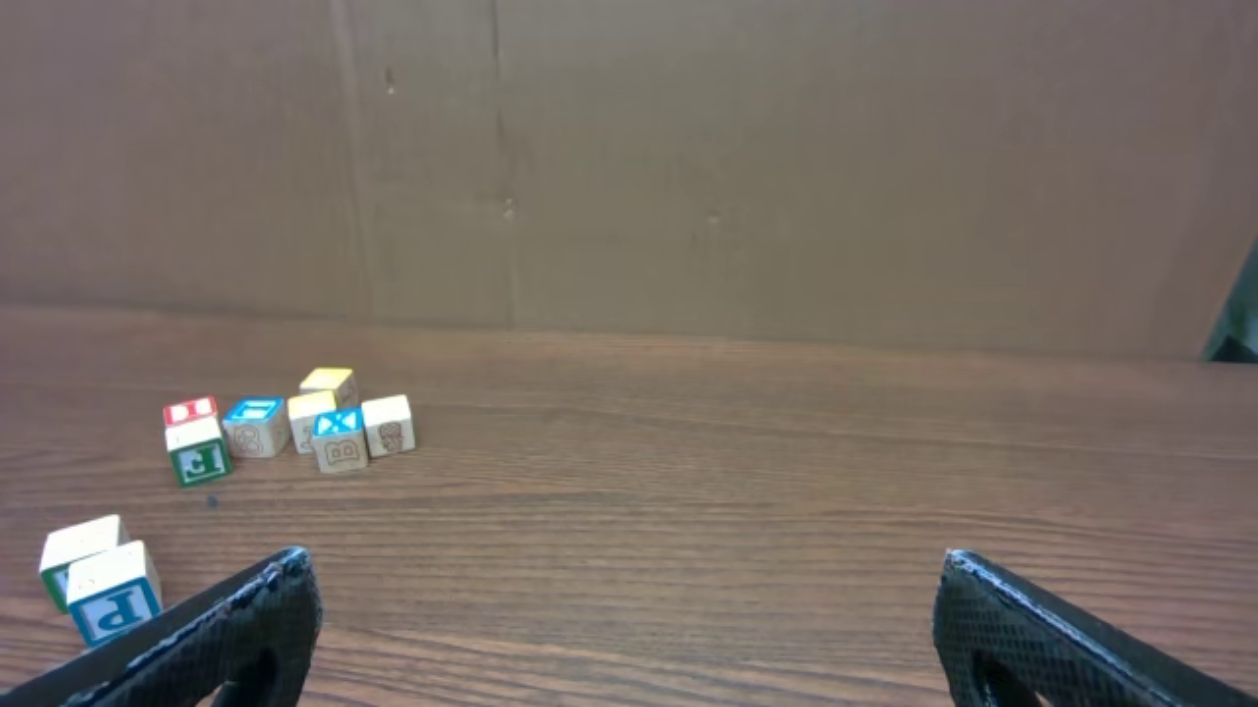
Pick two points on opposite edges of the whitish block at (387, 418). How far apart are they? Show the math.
Real size: about 3.7 cm
Endpoints: (383, 399), (394, 451)
Size in pixels = sqrt((394 - 383)^2 + (451 - 399)^2) = 53 px
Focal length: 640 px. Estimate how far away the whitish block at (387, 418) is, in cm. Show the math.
Depth = focal length * real size / size in pixels = 640 * 3.7 / 53 = 44.7 cm
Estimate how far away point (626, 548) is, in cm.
36.5
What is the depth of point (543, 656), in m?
0.299
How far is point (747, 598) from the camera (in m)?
0.332
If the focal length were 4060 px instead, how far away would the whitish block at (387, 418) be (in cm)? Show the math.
Depth = focal length * real size / size in pixels = 4060 * 3.7 / 53 = 283.4 cm
